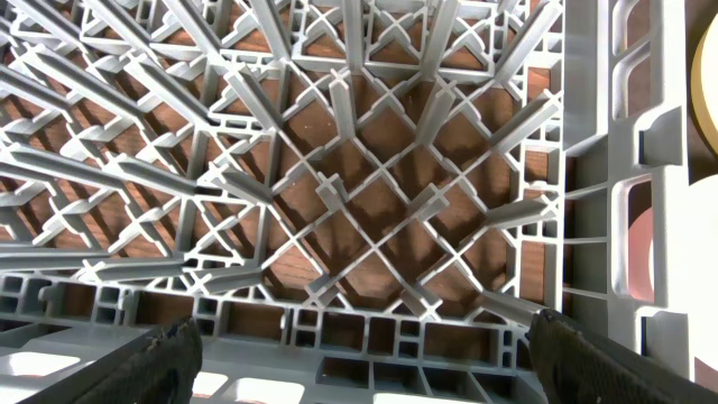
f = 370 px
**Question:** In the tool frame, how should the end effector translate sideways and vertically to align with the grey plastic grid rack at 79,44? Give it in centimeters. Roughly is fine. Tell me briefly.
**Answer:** You'd move 21 centimeters to the left and 6 centimeters up.

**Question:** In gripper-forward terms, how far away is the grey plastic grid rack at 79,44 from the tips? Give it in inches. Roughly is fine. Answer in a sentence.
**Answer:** In the gripper's forward direction, the gap from the tips to the grey plastic grid rack at 79,44 measures 9 inches.

